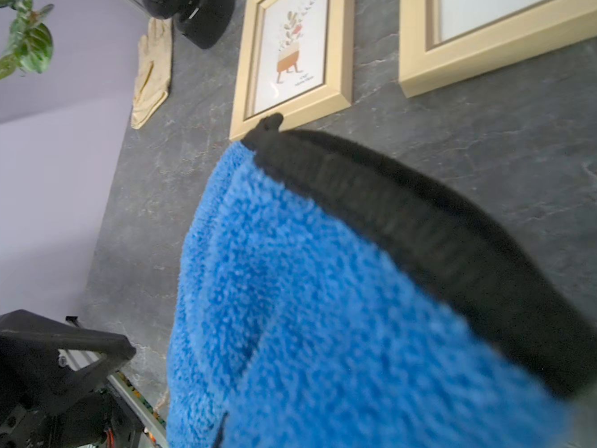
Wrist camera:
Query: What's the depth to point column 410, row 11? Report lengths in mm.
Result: 244 millimeters
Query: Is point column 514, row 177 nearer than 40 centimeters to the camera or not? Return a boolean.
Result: true
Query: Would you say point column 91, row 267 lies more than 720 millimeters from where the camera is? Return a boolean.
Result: false
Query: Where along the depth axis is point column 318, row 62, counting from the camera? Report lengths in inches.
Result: 11.7 inches
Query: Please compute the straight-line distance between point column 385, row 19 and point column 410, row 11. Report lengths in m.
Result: 0.039 meters
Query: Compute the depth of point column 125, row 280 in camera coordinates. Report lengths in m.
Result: 0.461 meters
